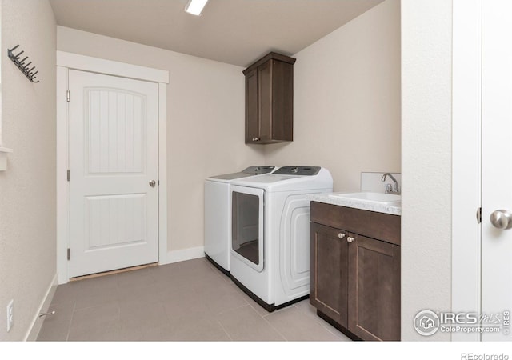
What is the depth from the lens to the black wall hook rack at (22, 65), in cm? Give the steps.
Edges: (11, 48), (39, 82)
True size parallel to the image plane ≈ 23.8 cm
Size in pixels = √((39 − 11)² + (82 − 48)²) = 44 px
Focal length ≈ 250 px
Depth = focal length × true size ÷ size in pixels = 250 × 23.8 ÷ 44 = 135.2 cm
